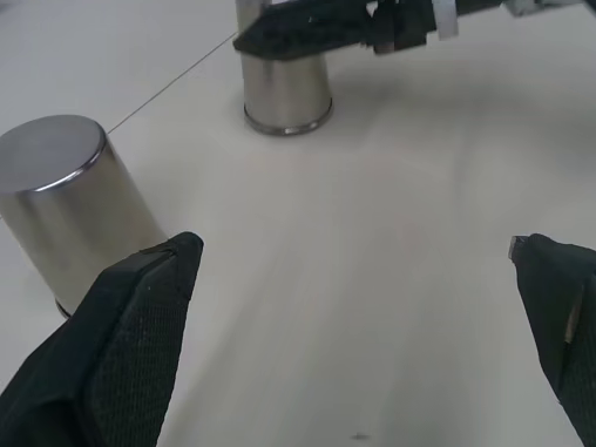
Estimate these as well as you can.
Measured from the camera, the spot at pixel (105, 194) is 19 centimetres away.
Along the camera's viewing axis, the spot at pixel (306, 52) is 26 centimetres out.
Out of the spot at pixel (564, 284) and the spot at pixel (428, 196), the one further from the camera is the spot at pixel (428, 196).
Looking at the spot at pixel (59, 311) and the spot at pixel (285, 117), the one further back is the spot at pixel (285, 117).
